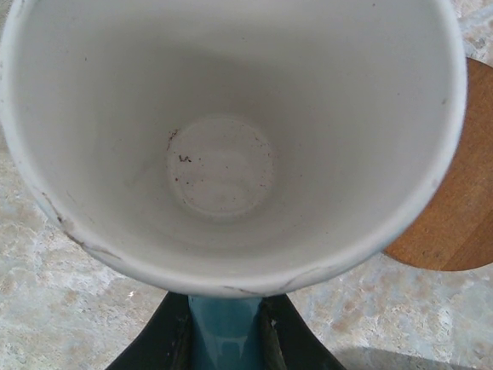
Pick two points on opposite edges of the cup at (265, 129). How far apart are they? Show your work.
Real size ≈ 7.9 cm
Endpoints: (4, 129), (460, 129)
Size in the image = 460 - 4 = 456 px
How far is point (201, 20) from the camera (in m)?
0.101
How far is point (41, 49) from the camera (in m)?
0.068
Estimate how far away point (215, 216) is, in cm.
14.9
